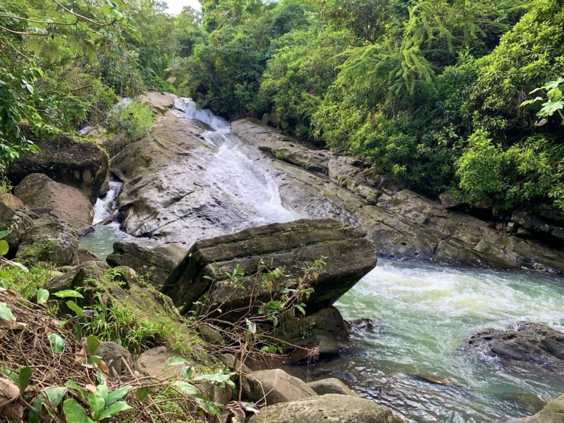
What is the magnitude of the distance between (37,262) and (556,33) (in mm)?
12980

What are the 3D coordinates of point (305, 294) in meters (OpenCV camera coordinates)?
(0.31, 1.12, 4.97)

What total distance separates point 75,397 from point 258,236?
4.31m

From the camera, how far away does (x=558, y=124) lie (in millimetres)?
10508

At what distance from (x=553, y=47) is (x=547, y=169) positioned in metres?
3.34

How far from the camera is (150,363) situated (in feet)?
8.83

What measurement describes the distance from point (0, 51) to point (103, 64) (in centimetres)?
1147

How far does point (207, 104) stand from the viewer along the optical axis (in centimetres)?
2492

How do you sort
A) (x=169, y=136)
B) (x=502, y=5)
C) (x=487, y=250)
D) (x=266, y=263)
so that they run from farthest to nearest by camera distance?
1. (x=169, y=136)
2. (x=502, y=5)
3. (x=487, y=250)
4. (x=266, y=263)

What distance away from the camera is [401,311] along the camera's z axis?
24.1 ft

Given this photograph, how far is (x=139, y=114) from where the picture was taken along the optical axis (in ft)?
50.8

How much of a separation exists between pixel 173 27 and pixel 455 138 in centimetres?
2433

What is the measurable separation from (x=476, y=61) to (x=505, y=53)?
1.28 m

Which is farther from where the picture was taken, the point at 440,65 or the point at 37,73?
the point at 440,65

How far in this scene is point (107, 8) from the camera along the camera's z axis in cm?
258

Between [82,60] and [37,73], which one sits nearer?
[37,73]

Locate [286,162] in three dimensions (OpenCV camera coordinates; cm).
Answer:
(19, -226, 1692)

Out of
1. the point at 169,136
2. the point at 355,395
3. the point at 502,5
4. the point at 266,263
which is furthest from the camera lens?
the point at 169,136

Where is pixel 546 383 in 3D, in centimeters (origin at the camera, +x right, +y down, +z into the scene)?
(352, 228, 491)

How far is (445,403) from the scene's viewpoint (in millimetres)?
4379

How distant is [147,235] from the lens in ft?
36.1

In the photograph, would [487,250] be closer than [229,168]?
Yes

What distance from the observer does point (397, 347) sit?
19.2 feet
